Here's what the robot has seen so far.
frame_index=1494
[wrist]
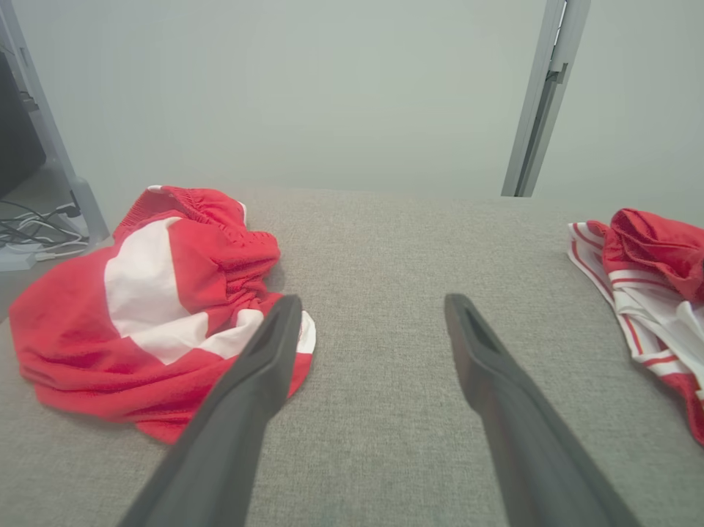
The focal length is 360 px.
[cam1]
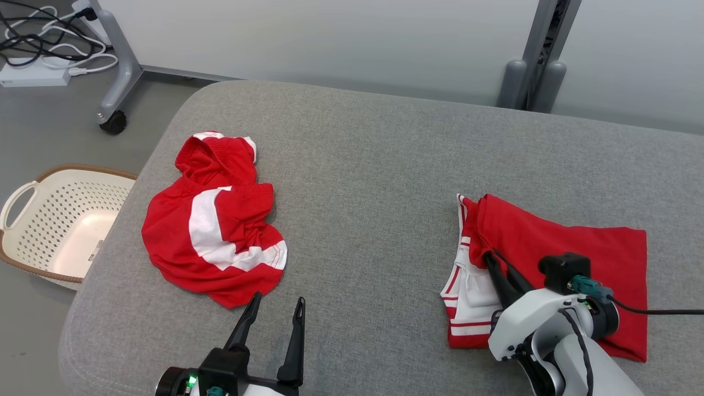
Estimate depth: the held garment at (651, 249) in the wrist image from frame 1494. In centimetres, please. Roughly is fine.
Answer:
The held garment at (651, 249) in the wrist image from frame 1494 sits about 23 centimeters away.
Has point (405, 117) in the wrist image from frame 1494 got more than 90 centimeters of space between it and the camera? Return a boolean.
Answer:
false
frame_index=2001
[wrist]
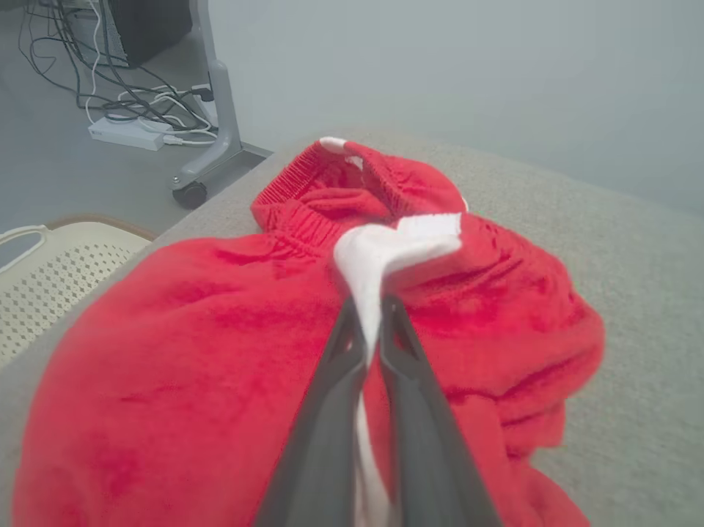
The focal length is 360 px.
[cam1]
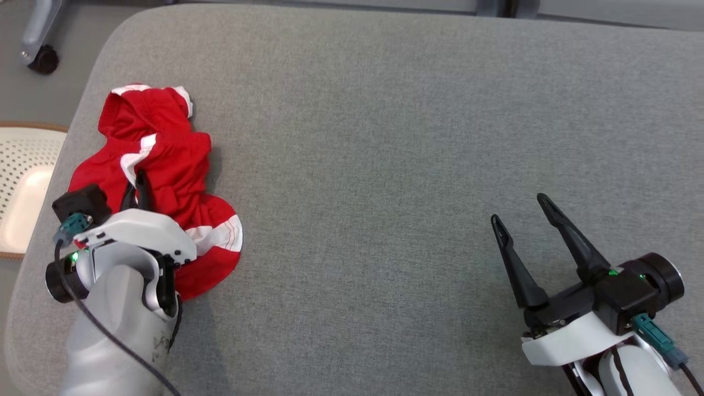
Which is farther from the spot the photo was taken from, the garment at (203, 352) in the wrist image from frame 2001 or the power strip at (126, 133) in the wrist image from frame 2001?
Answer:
My answer is the power strip.
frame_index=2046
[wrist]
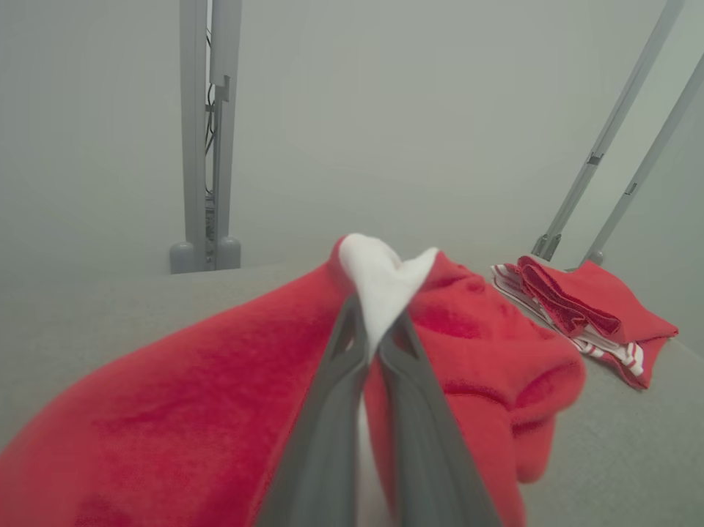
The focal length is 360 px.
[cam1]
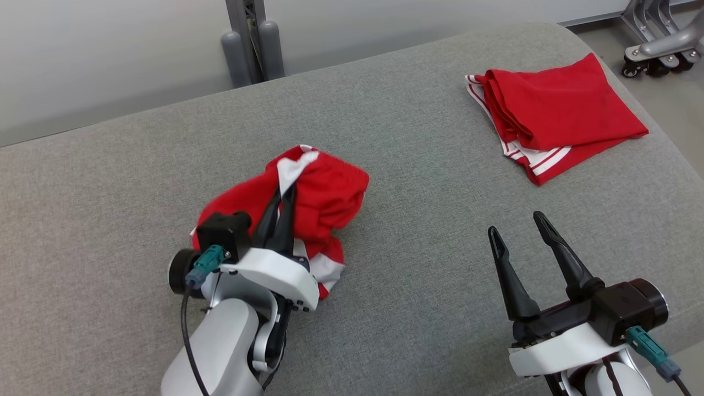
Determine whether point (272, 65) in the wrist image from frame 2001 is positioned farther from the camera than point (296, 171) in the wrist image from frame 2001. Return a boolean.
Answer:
true
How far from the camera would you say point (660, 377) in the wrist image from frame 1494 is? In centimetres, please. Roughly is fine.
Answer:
I'd estimate 19 centimeters.
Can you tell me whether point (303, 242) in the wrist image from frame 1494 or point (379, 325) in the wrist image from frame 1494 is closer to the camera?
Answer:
Point (379, 325) in the wrist image from frame 1494 is closer.
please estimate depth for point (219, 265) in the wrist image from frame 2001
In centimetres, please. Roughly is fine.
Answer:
Roughly 15 centimeters from the viewpoint.
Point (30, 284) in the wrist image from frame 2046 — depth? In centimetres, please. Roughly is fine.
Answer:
About 55 centimeters from the camera.
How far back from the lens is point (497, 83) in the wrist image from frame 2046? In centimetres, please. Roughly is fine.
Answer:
72 centimeters, roughly.
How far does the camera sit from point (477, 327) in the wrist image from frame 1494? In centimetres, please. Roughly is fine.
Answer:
9 centimeters from the camera.
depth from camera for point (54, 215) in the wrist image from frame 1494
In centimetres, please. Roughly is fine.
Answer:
The camera is 124 centimeters from point (54, 215) in the wrist image from frame 1494.
